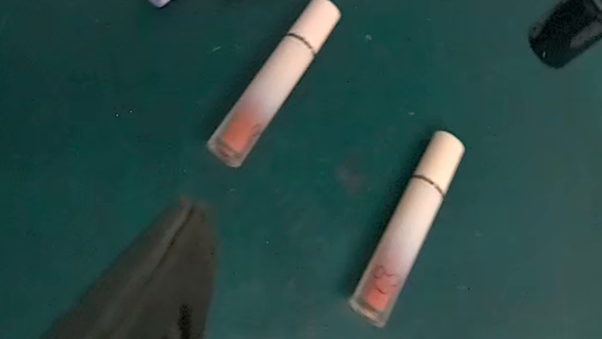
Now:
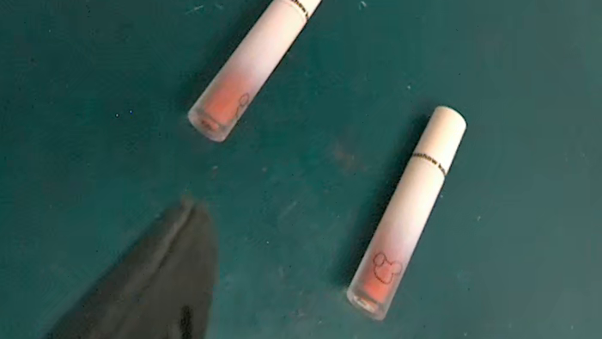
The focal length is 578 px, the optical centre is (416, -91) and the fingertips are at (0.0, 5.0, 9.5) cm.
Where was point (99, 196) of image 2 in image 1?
[132, 217]
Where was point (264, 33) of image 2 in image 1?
[275, 69]
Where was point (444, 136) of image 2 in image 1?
[442, 158]
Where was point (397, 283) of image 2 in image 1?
[396, 294]
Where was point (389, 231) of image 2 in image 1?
[389, 246]
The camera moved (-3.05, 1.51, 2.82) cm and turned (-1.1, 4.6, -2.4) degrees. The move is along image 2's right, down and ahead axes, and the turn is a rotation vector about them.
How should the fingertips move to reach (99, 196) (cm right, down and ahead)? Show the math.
Same point in image 1: (132, 217)
Lens distortion: small
With the camera's turn undone = (132, 217) rotated by (1.1, -4.6, 2.4) degrees = (62, 203)
Shift in x = 62 - 99 = -37 px
Pixels from centre = 62 - 416 = -354 px
Depth = (focal length * move right - pixels from centre * move ahead) / shift = (578 * (-3.05) - (-354) * 2.82) / (-37) = (-1762.9 - (-998.28)) / (-37) = -764.62 / (-37) = 20.7 cm
Right of the camera ≈ -11.4 cm
Down from the camera ≈ 9.6 cm
From the fingertips = (right, down, depth) - fingertips = (-11.4, 9.6, 20.7) - (0.0, 5.0, 9.5) = (-11.4, 4.6, 11.2) cm
Between the fingers? no
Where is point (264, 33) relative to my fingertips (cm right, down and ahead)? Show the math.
Same point in image 1: (275, 69)
Lens distortion: small
With the camera's turn undone = (275, 69) rotated by (1.1, -4.6, 2.4) degrees = (219, 54)
Shift in x = 219 - 264 = -45 px
Pixels from centre = 219 - 416 = -197 px
Depth = (focal length * move right - pixels from centre * move ahead) / shift = (578 * (-3.05) - (-197) * 2.82) / (-45) = (-1762.9 - (-555.54)) / (-45) = -1207.36 / (-45) = 26.8 cm
Right of the camera ≈ -7.0 cm
Down from the camera ≈ 5.4 cm
From the fingertips = (right, down, depth) - fingertips = (-7.0, 5.4, 26.8) - (0.0, 5.0, 9.5) = (-7.0, 0.4, 17.3) cm
Between the fingers? no
